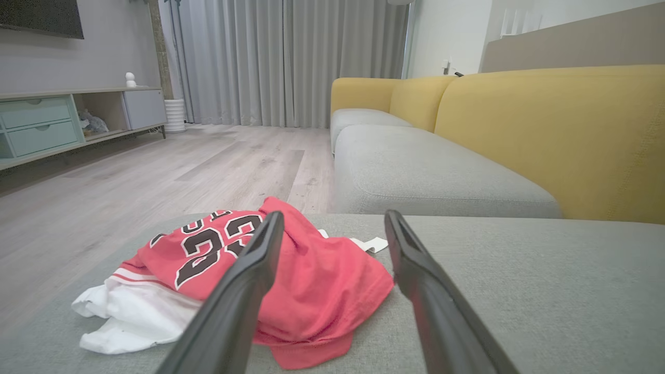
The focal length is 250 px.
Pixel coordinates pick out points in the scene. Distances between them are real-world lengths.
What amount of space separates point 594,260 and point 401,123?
1.613 m

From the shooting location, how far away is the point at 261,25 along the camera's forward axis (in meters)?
3.101

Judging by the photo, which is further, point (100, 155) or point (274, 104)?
point (274, 104)

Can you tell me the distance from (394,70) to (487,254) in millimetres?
3568

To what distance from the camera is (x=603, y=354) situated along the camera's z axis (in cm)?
19.3

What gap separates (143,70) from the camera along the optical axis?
260.5cm

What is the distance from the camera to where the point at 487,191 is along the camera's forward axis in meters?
0.638

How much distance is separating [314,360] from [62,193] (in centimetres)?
183.9

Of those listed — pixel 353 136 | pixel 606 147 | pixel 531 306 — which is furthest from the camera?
pixel 353 136

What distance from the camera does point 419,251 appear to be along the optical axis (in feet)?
0.272

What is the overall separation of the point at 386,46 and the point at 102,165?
326.2 cm

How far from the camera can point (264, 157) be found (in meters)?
2.101

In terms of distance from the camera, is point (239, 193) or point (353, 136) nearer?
point (353, 136)

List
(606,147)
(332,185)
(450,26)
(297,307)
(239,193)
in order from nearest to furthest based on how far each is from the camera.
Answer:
(297,307)
(606,147)
(239,193)
(332,185)
(450,26)

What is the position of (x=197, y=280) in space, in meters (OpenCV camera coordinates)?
(-0.115, 0.069, 0.212)

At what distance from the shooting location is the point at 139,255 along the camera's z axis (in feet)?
0.879

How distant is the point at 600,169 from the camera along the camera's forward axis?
601 millimetres

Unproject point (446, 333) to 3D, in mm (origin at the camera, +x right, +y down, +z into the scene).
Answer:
(27, 32, 59)

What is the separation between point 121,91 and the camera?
77.23 inches

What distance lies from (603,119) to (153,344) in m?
0.958

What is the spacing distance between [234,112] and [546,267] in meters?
3.814

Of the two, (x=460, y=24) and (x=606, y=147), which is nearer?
(x=606, y=147)

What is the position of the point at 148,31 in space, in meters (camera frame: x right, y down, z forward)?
(-1.986, -1.793, 2.621)
